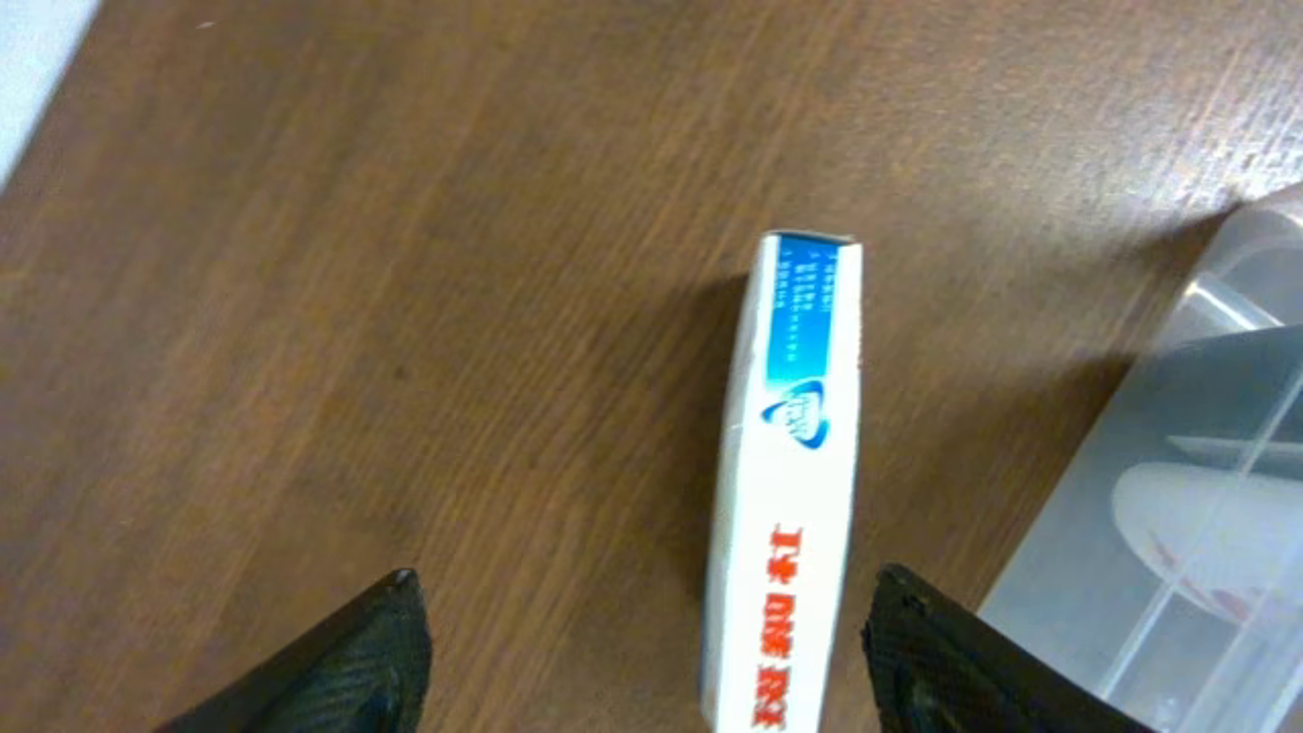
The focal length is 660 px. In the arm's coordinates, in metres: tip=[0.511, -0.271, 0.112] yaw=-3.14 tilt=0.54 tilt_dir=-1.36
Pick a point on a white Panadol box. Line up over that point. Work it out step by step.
White Panadol box: at (784, 491)
Going straight down, the gripper lands at: (695, 501)
Offset right in the picture ≈ 0.024 m
Offset up in the picture ≈ 0.009 m
Picture right, in the arm's axes = (cos(yaw), sin(yaw)) = (cos(-3.14), sin(-3.14)) = (-1.000, -0.002)
Picture up, in the arm's axes = (-sin(yaw), cos(yaw)) = (0.002, -1.000)
Move = offset right × picture right + offset up × picture up = 0.024 × (-1.000, -0.002) + 0.009 × (0.002, -1.000) = (-0.024, -0.009) m
New position = tip + move = (0.511, -0.271) + (-0.024, -0.009) = (0.487, -0.280) m
Length of the move = √((-0.024)² + (-0.009)²) = 0.026 m
Lined up to begin with (within 0.02 m)? 0.026 ≥ 0.02, so no
